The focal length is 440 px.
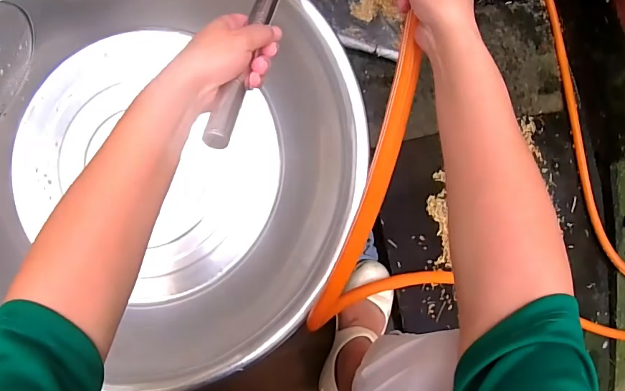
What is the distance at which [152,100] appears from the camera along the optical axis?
0.304m

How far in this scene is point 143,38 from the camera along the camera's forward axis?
69.7 cm

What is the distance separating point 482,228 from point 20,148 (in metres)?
0.728

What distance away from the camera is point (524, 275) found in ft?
0.871

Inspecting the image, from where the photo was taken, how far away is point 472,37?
0.304m

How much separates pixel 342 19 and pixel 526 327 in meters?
0.654

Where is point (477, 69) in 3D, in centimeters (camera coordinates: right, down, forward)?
(12.2, -9.5, 29.9)

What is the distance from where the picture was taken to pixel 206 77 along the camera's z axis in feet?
1.081

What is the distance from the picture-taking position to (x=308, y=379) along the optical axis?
735 mm

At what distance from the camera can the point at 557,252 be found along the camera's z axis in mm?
268

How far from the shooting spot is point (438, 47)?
323mm

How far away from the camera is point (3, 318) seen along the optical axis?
0.207 m

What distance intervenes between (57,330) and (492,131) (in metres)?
0.311

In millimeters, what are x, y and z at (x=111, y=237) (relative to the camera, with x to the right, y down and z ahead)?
(-128, 24, 262)

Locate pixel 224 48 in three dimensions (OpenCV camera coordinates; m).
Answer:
(-0.066, -0.118, 0.331)
